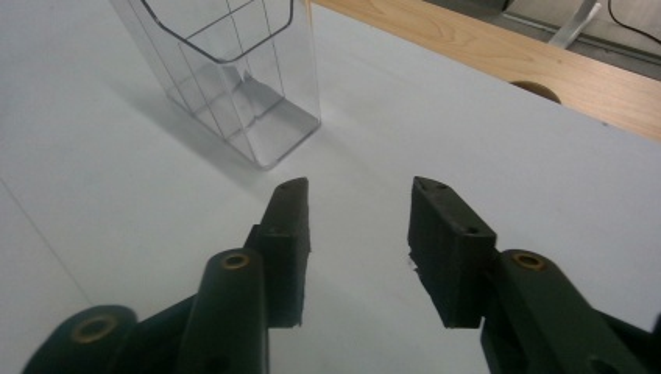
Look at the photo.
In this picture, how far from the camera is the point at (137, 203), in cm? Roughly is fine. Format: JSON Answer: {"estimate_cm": 22}
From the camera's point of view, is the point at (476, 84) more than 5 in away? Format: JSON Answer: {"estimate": true}
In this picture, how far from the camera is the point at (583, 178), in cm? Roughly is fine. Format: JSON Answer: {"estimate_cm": 21}
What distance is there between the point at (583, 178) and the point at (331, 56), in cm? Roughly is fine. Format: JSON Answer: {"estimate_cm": 21}
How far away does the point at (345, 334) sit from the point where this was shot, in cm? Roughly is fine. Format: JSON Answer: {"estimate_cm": 17}
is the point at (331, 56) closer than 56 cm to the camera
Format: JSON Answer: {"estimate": true}
